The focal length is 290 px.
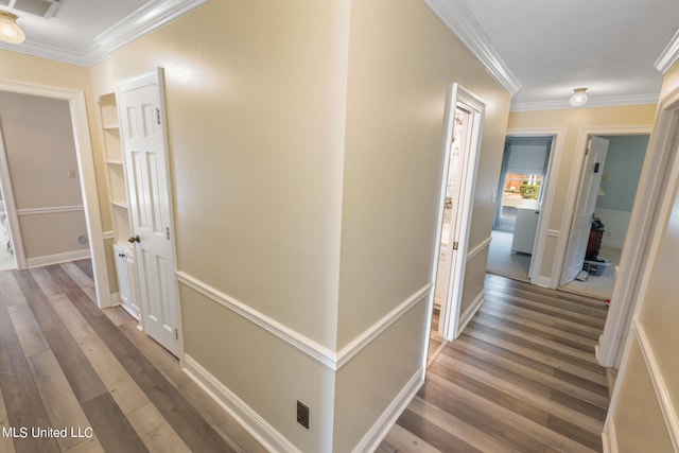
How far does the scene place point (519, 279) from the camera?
4172 mm

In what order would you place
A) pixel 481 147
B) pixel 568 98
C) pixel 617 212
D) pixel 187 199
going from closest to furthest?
pixel 187 199, pixel 481 147, pixel 568 98, pixel 617 212

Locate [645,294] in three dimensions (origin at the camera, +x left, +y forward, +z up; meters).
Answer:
(-1.62, 1.52, -0.36)

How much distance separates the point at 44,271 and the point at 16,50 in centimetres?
280

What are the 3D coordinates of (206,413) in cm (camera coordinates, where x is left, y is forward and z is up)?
(83, 180, -117)

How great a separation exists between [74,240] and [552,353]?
613cm

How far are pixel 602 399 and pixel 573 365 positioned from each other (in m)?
0.36

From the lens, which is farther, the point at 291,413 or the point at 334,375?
the point at 291,413

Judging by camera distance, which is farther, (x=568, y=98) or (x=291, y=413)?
(x=568, y=98)

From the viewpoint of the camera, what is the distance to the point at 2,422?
5.46 feet

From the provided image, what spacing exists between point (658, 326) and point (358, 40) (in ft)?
5.73

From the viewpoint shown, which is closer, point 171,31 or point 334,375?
point 334,375

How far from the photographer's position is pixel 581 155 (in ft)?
11.6

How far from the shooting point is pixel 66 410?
1.77 metres

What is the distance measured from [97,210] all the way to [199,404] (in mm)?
2103

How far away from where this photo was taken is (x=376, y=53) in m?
1.10

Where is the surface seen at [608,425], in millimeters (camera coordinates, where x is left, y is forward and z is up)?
(-1598, 1710, -1185)

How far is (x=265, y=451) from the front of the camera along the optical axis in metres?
1.59

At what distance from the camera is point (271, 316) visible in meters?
1.44

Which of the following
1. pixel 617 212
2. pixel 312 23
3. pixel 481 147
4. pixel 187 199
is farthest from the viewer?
pixel 617 212

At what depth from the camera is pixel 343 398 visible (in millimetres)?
1327

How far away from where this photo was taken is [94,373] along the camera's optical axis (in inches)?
81.4

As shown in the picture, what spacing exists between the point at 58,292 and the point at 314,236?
12.2 ft
